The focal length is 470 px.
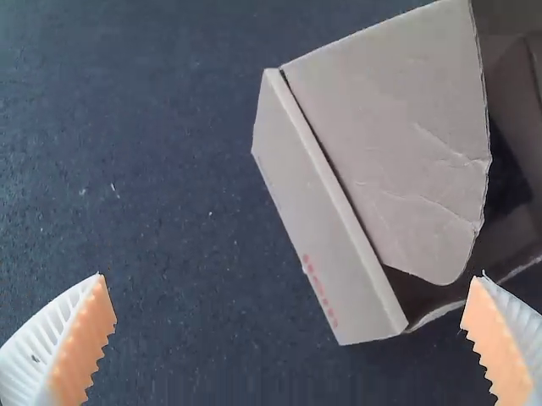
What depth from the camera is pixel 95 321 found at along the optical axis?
11.4 centimetres

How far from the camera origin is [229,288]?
0.246 meters

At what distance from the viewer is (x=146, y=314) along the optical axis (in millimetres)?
234

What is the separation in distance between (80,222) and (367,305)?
16.9 centimetres

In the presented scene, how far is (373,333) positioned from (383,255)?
0.038 m

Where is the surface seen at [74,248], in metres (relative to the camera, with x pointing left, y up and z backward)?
(0.124, -0.021, -0.240)

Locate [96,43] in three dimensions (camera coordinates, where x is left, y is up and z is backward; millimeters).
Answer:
(143, 123, -294)

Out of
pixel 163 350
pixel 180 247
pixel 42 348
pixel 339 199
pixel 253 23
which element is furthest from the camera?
pixel 253 23

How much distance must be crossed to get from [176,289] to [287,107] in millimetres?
116

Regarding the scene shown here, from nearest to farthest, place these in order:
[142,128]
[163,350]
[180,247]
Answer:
[163,350]
[180,247]
[142,128]

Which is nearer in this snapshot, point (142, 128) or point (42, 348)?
point (42, 348)

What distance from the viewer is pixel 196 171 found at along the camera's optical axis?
0.268 m

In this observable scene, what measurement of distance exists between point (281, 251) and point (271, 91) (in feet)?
0.313

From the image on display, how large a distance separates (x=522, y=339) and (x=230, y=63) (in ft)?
0.858

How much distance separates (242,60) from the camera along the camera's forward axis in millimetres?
303

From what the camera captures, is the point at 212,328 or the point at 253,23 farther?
the point at 253,23

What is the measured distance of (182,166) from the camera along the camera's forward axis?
0.878 ft

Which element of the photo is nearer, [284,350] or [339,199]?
[339,199]

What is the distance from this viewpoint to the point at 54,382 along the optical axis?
85 mm

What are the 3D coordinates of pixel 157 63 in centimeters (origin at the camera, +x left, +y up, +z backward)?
(9.1, 10.1, -29.3)

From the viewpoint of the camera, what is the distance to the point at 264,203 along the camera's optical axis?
266mm

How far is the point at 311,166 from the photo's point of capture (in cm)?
18.5

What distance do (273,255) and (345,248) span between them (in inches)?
3.25
